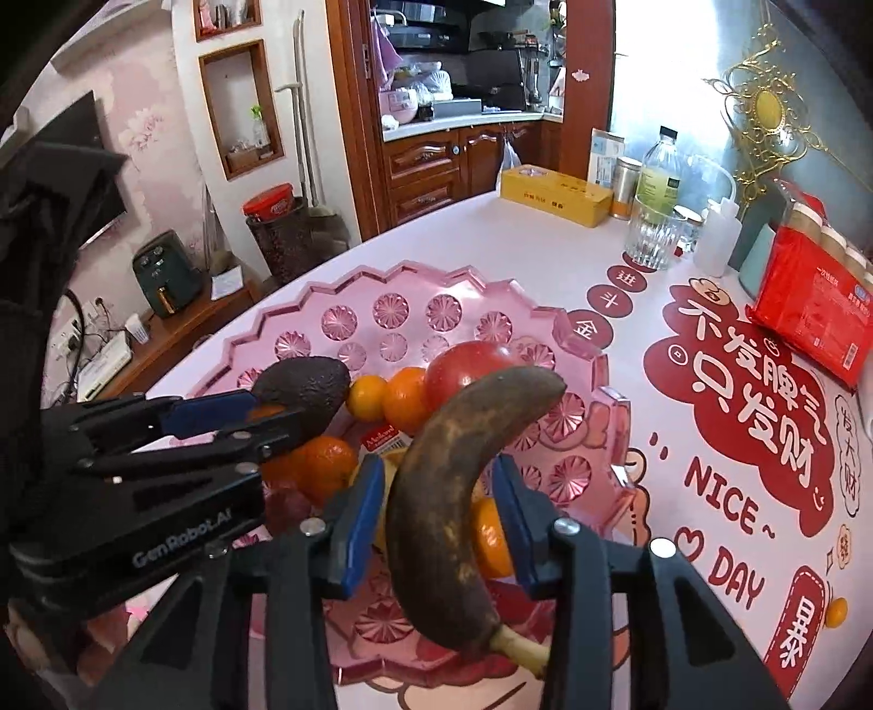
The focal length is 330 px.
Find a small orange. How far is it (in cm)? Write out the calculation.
Position in the image: (368, 390)
Endpoints: (363, 421), (368, 374)
Apparent span = sqrt((368 - 363)^2 + (421 - 374)^2) = 47 px
True span: about 3.3 cm
Distance = focal length * true span / apparent span = 330 * 3.3 / 47 = 23.2 cm
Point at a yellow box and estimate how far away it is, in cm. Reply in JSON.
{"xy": [571, 198], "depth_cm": 44.5}
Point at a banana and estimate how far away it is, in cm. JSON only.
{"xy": [441, 590], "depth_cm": 10.1}
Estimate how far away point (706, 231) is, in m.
0.355
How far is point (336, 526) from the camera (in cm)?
8.0
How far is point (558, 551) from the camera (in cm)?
7.2
